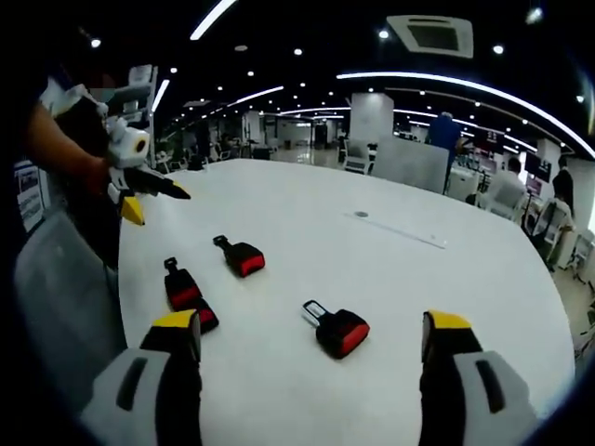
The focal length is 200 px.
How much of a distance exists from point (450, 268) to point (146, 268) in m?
0.611

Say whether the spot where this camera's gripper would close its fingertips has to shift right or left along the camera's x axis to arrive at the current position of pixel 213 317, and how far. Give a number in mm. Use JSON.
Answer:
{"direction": "left", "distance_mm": 115}

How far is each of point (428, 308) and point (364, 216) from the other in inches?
13.23

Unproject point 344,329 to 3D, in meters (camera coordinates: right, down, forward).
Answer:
(0.042, 0.108, 0.187)

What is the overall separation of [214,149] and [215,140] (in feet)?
1.578

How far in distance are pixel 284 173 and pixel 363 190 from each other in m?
0.467

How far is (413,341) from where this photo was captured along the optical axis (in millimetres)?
188

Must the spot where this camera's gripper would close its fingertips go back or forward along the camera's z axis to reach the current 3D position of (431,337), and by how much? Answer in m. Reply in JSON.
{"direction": "back", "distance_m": 0.054}

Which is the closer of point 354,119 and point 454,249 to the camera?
point 454,249

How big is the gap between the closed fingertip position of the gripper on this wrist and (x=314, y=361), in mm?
98

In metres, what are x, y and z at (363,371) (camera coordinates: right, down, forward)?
(0.062, 0.153, 0.163)

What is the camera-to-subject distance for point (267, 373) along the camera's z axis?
0.530ft

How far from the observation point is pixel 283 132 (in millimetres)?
5734

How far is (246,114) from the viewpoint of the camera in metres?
5.429

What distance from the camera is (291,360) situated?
17.8 cm

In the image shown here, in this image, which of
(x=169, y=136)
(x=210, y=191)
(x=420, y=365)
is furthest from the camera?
(x=169, y=136)

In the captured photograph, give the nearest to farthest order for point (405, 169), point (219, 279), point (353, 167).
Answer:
point (219, 279) → point (405, 169) → point (353, 167)

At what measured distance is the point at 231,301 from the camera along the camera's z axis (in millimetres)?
251

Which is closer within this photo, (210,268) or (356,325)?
(356,325)

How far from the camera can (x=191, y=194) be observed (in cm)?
72.1

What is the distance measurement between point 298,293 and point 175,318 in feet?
0.674

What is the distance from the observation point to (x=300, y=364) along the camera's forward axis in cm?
17.3

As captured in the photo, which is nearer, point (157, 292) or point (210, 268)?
point (157, 292)

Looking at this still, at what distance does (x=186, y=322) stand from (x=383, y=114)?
18.028ft

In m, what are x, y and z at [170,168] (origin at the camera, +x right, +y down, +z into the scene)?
(-3.277, -1.458, 3.816)

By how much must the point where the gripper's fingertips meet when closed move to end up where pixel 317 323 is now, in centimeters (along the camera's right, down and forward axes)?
(1.1, 5.6, 9.6)

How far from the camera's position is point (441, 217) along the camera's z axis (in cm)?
55.5
